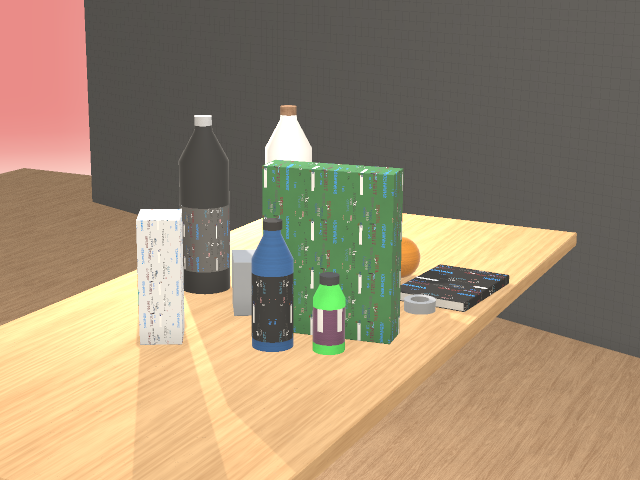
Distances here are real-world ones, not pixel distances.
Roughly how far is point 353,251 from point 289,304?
0.13 meters

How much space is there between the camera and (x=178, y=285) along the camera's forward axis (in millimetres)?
1740

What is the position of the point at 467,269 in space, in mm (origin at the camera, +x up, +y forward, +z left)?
(-55, 2134, -276)

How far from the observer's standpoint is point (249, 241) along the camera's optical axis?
239.4 cm

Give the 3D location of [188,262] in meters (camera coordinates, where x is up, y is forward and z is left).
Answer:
(-0.040, 2.017, 0.232)

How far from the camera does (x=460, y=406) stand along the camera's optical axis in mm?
3854

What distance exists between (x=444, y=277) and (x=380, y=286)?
35.3cm

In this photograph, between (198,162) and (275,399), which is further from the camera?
(198,162)

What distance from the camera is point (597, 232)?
14.354 feet

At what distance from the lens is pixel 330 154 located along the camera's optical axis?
5.37 meters

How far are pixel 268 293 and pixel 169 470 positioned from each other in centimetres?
43.2

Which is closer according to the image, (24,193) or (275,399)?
(275,399)

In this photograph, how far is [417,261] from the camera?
2110 mm

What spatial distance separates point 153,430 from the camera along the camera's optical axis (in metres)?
1.45

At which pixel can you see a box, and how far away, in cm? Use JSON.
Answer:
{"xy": [341, 239], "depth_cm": 175.6}

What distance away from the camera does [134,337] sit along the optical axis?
1.79 m

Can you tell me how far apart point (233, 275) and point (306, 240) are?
18.4 cm

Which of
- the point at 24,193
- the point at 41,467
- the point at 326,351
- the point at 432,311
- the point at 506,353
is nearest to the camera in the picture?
the point at 41,467
